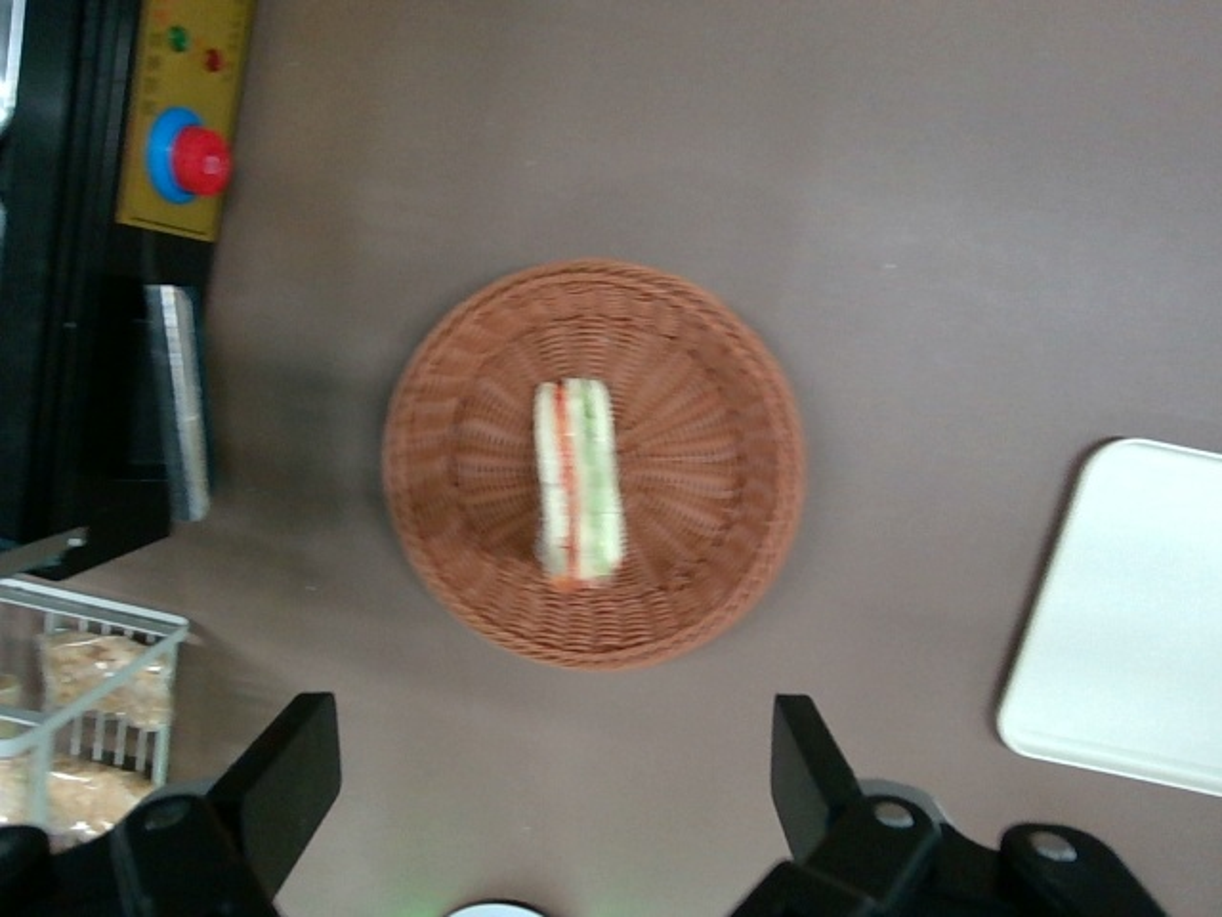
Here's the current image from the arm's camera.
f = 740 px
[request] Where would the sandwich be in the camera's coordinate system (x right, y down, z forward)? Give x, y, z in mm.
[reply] -25, 8, 489
